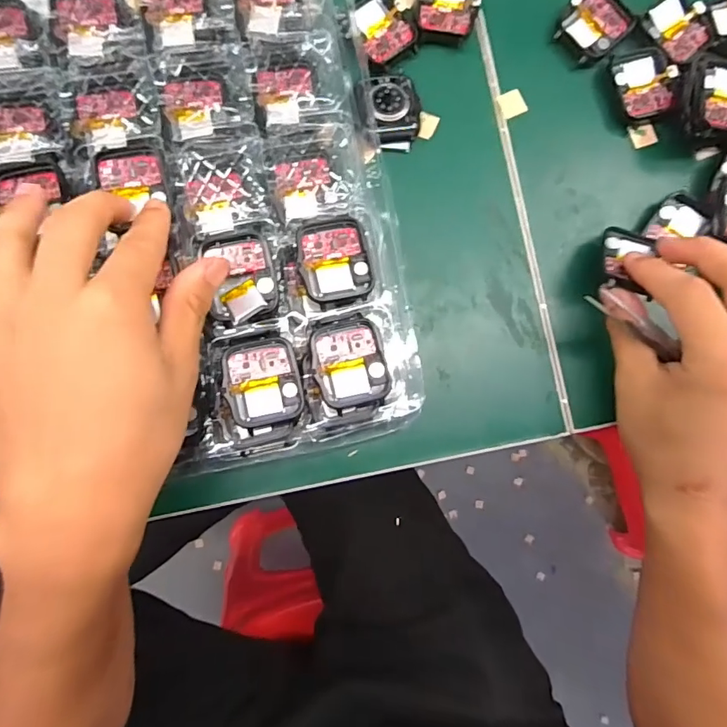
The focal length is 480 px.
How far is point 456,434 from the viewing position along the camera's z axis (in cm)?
28.6

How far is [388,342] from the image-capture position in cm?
25.4

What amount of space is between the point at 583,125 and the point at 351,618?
438 mm

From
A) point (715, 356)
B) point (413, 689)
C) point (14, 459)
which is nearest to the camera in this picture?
point (14, 459)

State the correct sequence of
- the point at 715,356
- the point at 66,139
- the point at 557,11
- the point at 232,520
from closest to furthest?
the point at 715,356 < the point at 66,139 < the point at 557,11 < the point at 232,520

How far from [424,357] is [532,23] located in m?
0.226

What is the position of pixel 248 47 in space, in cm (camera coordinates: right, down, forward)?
(-6.4, -17.6, 26.7)

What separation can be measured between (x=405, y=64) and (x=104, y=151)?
0.183 metres

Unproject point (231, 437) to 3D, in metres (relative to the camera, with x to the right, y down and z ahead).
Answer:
(-0.069, 0.039, 0.251)

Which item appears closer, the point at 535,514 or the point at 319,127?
the point at 319,127

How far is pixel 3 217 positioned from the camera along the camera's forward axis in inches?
8.42

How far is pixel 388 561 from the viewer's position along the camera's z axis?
45.0 cm

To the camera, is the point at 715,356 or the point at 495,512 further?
the point at 495,512

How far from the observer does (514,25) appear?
312 mm

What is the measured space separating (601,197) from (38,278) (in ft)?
1.085

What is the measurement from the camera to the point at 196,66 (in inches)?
10.40

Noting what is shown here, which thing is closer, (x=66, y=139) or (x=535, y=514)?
(x=66, y=139)

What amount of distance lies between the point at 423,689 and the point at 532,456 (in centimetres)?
67.8

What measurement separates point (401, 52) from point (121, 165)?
17.8 cm

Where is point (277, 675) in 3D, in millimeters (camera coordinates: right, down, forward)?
(-77, 281, 433)

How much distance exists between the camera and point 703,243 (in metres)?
0.259

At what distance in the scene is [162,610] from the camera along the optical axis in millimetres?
429

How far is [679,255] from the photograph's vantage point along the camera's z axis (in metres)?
0.269
